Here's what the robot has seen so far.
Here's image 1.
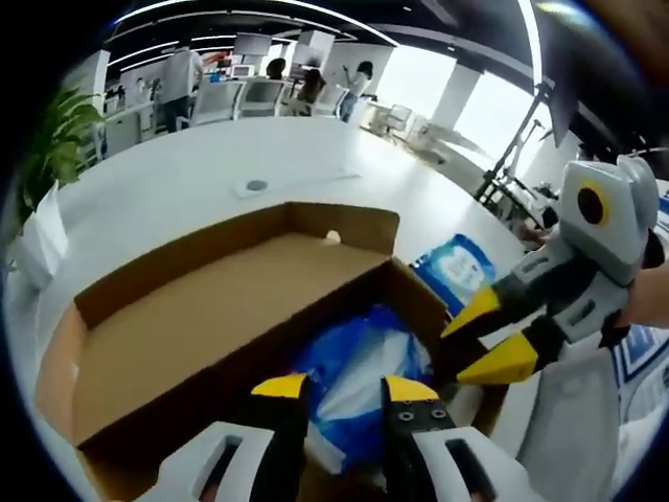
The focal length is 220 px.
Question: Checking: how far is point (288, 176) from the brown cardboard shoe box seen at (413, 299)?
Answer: 358 mm.

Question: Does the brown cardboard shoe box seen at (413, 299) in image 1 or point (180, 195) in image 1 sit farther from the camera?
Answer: Point (180, 195) in image 1.

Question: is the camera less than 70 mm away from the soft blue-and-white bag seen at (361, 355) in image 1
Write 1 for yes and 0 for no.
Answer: 0

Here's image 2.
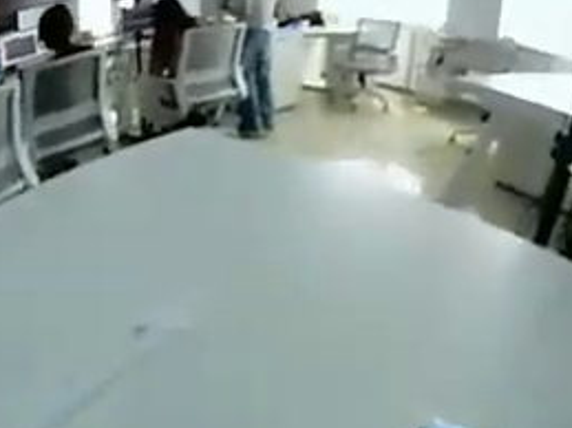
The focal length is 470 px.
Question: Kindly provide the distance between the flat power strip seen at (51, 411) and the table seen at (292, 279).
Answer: 299 mm.

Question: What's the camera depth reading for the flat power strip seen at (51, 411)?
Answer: 367 mm.

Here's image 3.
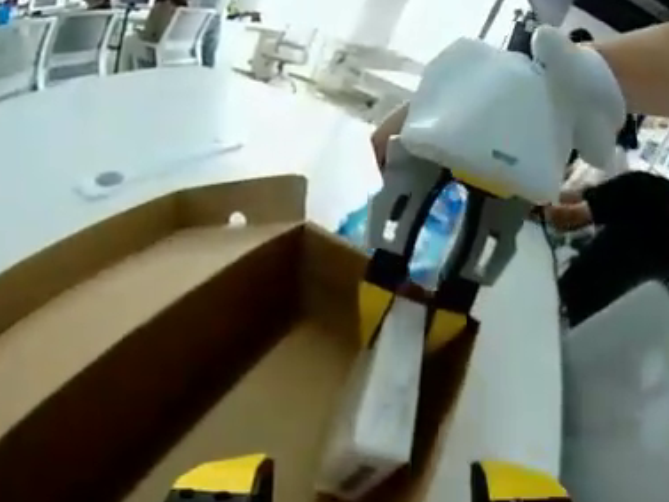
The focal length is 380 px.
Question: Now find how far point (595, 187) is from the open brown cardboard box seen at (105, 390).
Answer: 1299 mm.

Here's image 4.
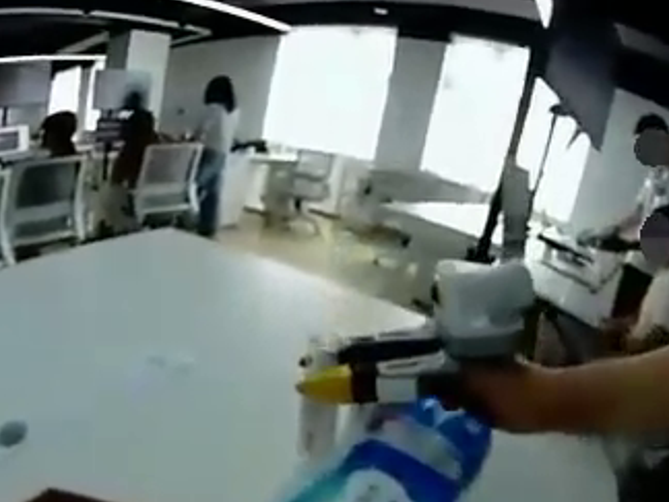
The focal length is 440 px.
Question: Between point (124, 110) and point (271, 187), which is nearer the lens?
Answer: Point (124, 110).

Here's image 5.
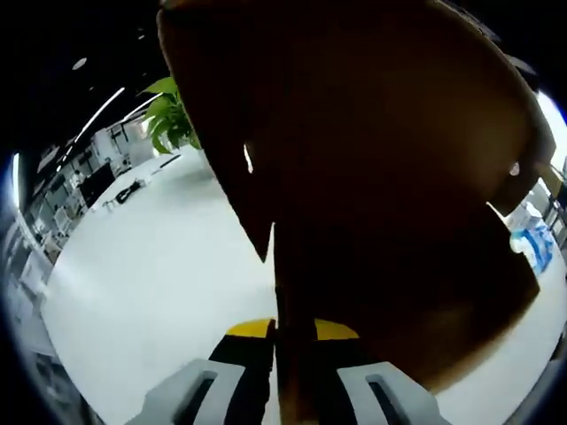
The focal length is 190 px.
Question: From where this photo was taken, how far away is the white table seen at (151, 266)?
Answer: 265 mm.

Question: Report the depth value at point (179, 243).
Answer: 296 mm.

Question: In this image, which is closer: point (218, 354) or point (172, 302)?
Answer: Point (218, 354).

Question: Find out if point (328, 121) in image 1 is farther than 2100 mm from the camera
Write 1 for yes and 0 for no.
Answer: 0

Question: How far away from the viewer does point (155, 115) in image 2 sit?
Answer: 3032 mm.

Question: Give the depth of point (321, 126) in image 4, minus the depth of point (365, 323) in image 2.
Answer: 4519 mm.

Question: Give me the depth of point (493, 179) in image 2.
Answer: 2750 mm.

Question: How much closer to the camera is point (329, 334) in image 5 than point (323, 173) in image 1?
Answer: 361 mm.

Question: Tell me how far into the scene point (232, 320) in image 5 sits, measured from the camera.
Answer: 195 mm.

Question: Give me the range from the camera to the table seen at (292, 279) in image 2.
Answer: 535 mm.

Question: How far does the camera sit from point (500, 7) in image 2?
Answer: 3798 mm.

